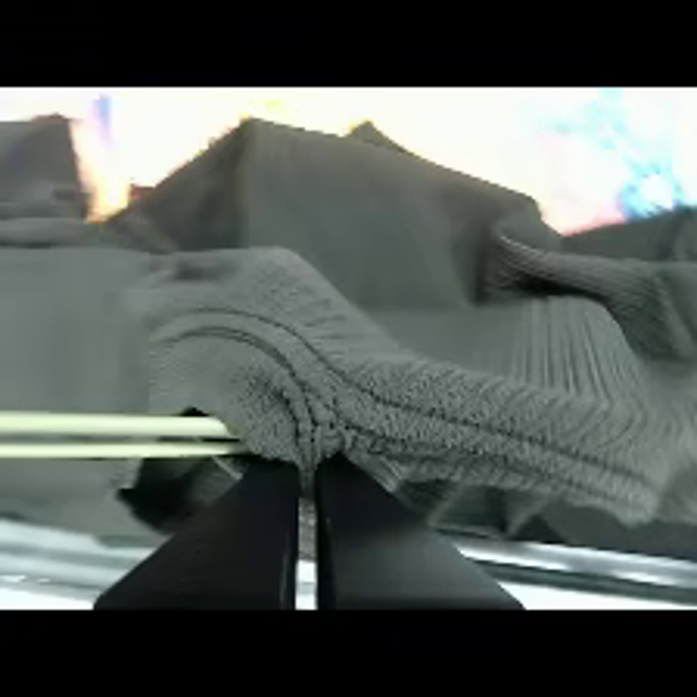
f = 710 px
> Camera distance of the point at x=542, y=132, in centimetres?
42.6 cm.
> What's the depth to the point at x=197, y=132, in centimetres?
42.6 cm.
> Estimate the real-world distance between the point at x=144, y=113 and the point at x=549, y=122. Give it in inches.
9.5 in.
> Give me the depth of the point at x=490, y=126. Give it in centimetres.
42.7 cm.
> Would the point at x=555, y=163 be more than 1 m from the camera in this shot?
Nope.
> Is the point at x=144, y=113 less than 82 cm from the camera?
Yep.
